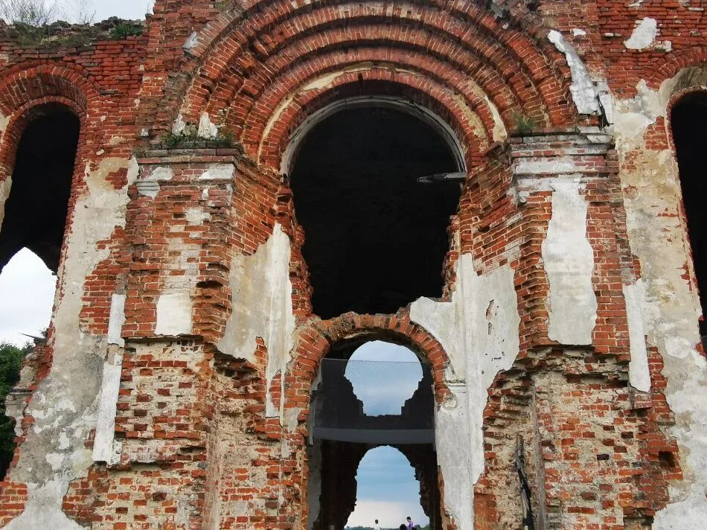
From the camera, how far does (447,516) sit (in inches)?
260

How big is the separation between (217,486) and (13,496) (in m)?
2.06

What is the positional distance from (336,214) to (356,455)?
15.4ft

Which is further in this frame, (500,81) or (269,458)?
(500,81)

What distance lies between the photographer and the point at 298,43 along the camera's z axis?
27.4 ft

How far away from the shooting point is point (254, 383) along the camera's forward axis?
6985 mm

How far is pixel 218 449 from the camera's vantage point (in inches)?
266

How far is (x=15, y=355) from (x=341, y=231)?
1351 cm

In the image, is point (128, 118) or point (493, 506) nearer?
point (493, 506)

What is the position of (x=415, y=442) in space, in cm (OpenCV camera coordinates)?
(100, 286, 1120)

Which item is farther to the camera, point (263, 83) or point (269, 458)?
point (263, 83)

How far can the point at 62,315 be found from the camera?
761cm

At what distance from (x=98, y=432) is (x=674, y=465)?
546 cm

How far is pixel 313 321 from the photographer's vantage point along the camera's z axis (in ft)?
24.4

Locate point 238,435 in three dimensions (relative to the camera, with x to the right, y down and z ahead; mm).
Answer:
(-1126, 1675, 6848)

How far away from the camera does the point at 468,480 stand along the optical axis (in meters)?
6.65

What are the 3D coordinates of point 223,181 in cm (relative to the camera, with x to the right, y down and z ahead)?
(-135, -87, 737)

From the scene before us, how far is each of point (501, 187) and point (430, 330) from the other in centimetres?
171

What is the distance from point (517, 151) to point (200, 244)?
3.40 metres

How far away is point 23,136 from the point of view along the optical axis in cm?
995

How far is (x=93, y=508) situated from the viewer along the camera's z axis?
6653 millimetres
